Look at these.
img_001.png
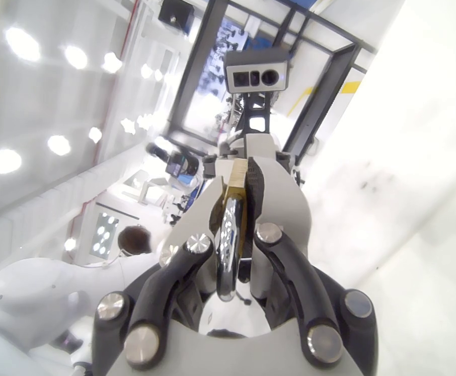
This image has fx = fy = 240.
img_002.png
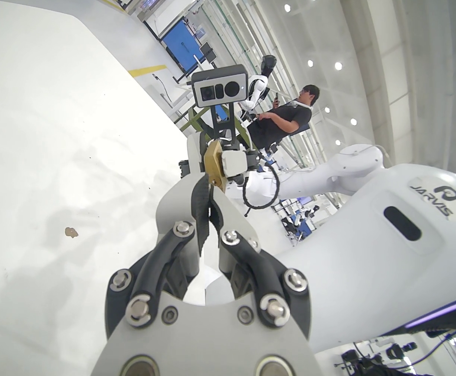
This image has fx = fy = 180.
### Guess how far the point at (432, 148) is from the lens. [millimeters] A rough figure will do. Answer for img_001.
247

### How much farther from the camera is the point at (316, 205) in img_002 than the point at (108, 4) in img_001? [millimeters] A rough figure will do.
1527

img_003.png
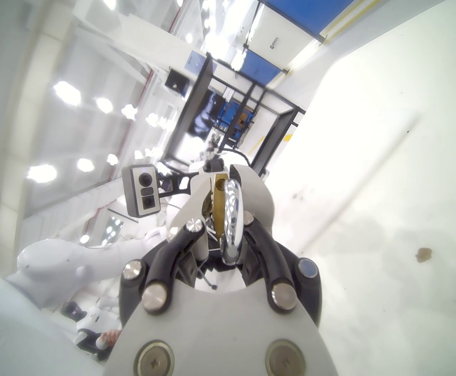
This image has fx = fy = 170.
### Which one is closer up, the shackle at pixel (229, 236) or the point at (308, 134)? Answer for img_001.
shackle at pixel (229, 236)

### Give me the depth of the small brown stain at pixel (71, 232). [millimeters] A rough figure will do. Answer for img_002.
179

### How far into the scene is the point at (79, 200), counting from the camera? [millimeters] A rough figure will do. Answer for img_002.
206

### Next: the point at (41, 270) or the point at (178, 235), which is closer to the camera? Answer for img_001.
point at (178, 235)

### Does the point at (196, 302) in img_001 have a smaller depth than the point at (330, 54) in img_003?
Yes.

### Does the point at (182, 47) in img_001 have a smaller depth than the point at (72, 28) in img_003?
No.

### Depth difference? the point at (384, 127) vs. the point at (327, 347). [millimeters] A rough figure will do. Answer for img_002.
3706

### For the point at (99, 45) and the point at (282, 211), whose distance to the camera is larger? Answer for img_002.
point at (282, 211)

